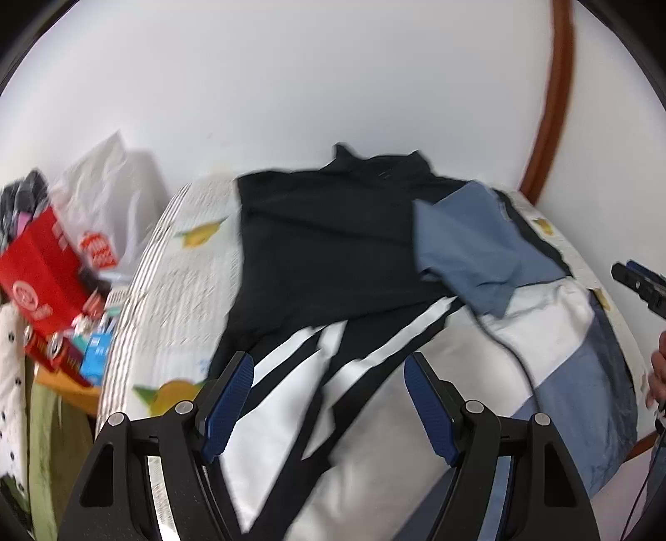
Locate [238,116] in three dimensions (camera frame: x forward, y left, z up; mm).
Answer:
(391, 178, 328)

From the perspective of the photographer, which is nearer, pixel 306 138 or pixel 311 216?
pixel 311 216

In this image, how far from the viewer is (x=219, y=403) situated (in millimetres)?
73

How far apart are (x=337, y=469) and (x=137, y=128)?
2.069ft

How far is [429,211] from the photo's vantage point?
367mm

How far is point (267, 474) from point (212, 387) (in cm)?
10.5

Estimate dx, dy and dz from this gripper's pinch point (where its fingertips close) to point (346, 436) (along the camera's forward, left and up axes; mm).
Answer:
(37, -12, -75)

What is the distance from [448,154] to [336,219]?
1.294 feet

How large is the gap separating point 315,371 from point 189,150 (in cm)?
49.1

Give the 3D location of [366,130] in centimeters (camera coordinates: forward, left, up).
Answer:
(46.0, -7.3, 32.5)

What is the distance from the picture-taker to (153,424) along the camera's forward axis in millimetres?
62

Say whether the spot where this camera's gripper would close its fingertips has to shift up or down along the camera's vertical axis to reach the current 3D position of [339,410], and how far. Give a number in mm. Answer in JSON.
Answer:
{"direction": "down", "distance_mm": 57}

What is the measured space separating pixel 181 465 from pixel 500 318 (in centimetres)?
31.0

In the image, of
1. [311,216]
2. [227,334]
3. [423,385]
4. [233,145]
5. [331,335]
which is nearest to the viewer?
[423,385]

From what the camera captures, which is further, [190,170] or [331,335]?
[190,170]

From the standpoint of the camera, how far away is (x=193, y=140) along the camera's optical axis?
398 mm

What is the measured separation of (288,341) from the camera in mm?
218

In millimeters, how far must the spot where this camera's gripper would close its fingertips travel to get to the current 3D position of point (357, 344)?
97

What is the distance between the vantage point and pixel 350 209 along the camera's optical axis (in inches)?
14.77

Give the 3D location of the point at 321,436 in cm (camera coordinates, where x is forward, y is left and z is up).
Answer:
(15.7, 0.7, -10.3)

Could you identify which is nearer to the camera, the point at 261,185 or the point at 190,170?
the point at 261,185

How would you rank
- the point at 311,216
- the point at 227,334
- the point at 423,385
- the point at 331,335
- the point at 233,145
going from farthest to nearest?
1. the point at 233,145
2. the point at 311,216
3. the point at 331,335
4. the point at 227,334
5. the point at 423,385

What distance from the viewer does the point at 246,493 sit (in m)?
0.13

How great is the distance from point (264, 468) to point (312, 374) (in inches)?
3.26

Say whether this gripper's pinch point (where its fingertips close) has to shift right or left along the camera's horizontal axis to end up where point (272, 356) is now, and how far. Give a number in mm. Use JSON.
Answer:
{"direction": "left", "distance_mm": 50}

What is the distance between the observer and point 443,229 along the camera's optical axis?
336mm

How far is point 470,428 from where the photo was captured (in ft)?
0.21
